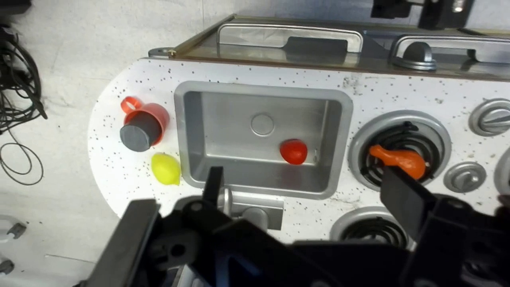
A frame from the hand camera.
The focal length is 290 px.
Query: What's farther from the viewpoint: the grey sink near (x=263, y=88) or the yellow lemon near (x=166, y=168)? Reply in plain English.
Result: Between the yellow lemon near (x=166, y=168) and the grey sink near (x=263, y=88), the one that lies farther from the camera is the yellow lemon.
Query: Estimate the yellow lemon near (x=166, y=168)'s real width, not how big it looks in the image. Reply in plain English.
Result: The yellow lemon near (x=166, y=168) is approximately 0.044 m in width.
Query: Range to the orange drumstick near (x=402, y=160)? Reply in plain English.
Result: The depth of the orange drumstick near (x=402, y=160) is 0.370 m.
Query: What's the overall length of the grey sink near (x=263, y=88)? Reply in plain English.
Result: Measured along its longest side, the grey sink near (x=263, y=88) is about 0.251 m.
Query: What distance is the red cup near (x=157, y=115) from the camera at? Reply in plain English.
Result: The distance between the lens and the red cup near (x=157, y=115) is 0.418 m.
Query: Now find how far the yellow lemon near (x=166, y=168) is from the red cup near (x=157, y=115). Reply in plain English.
Result: The yellow lemon near (x=166, y=168) lies at a distance from the red cup near (x=157, y=115) of about 0.088 m.
